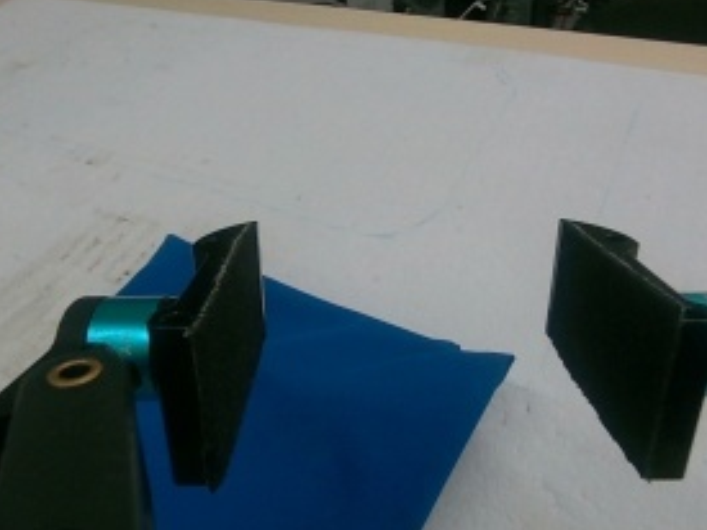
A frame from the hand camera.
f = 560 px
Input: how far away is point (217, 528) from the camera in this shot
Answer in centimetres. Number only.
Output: 18.1
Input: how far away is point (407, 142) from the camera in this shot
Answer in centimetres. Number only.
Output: 32.8
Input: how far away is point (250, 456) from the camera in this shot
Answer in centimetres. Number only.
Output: 19.6
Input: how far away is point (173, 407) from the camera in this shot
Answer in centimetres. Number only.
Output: 7.6
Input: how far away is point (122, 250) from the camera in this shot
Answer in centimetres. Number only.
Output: 29.5
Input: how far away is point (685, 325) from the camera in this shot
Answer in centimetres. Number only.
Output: 7.2
